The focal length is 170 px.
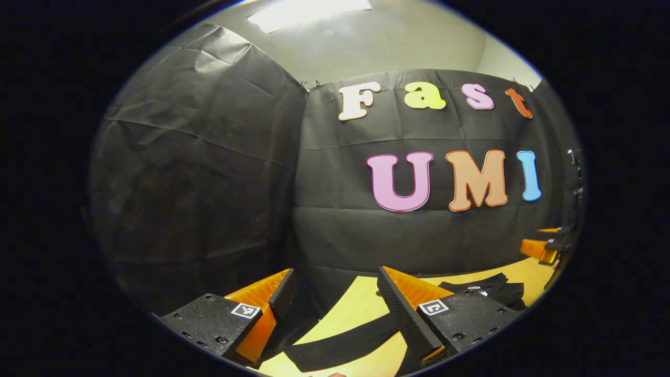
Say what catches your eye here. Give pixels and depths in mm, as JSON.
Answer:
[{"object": "yellow table", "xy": [361, 298], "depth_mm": 454}]

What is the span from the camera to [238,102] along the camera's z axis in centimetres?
47.3

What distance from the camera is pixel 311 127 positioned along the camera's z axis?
1004 mm

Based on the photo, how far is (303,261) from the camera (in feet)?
2.774

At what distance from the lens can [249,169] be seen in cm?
57.0

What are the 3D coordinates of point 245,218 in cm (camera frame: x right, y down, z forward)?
(-32.6, 11.6, 53.4)

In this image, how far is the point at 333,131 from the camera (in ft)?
3.018

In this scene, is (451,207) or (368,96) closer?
(451,207)

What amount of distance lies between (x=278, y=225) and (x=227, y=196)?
0.326 metres

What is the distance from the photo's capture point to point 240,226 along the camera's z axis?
50.7 cm

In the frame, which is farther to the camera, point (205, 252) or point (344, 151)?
point (344, 151)

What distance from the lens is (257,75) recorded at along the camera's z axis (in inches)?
20.86

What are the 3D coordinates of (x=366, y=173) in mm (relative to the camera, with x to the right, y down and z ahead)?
(155, -93, 787)

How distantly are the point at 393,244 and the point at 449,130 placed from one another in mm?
678

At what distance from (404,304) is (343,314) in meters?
0.449

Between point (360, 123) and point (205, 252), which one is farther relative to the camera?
point (360, 123)

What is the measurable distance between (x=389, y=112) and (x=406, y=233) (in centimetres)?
70.7

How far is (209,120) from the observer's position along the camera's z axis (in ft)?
1.190
